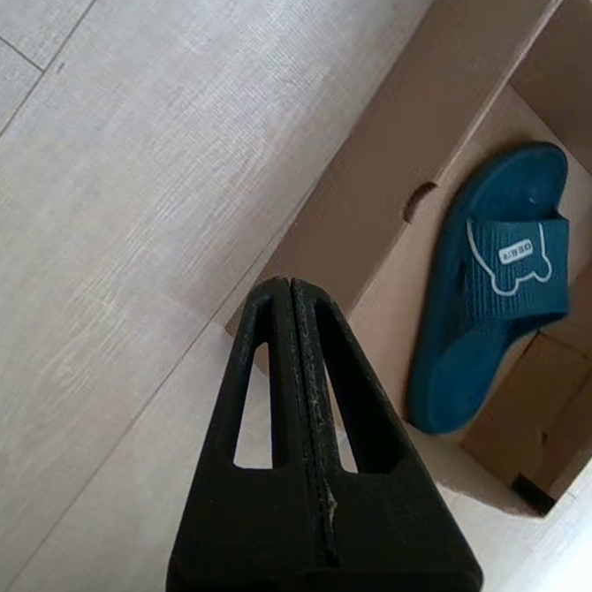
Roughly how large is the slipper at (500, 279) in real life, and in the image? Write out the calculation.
Real size ~ 25.0 cm
Edges: (475, 412), (527, 145)
Apparent size = sqrt((527 - 475)**2 + (412 - 145)**2) = 272 px
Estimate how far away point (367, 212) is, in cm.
37.8
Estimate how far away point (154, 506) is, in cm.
48.2
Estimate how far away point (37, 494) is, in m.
0.44
